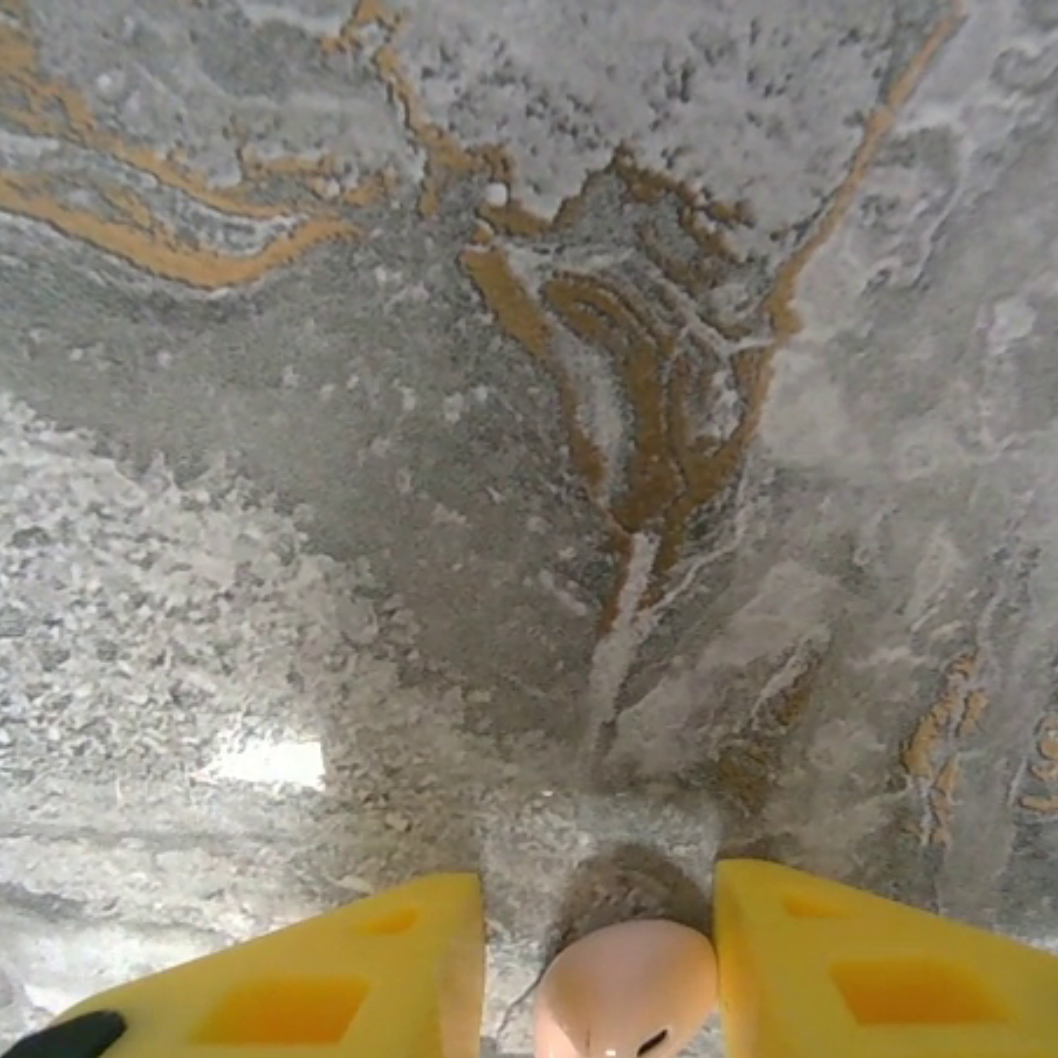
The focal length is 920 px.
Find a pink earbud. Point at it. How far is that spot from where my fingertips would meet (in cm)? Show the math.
Where the fingertips would meet: at (596, 908), depth ≈ 9.3 cm
Pink earbud: at (630, 993), depth ≈ 8.9 cm
Ahead = object depth - fingertip depth = 8.9 - 9.3 = -0.4 cm
Right of the fingertips ≈ 0.3 cm
Down from the fingertips ≈ 0.7 cm
Straight-line distance = √(ahead² + right² + down²) = √((-0.4)² + 0.3² + 0.7²) = 0.9 cm
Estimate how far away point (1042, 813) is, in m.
0.089
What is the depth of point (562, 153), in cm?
6.9
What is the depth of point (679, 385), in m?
0.075
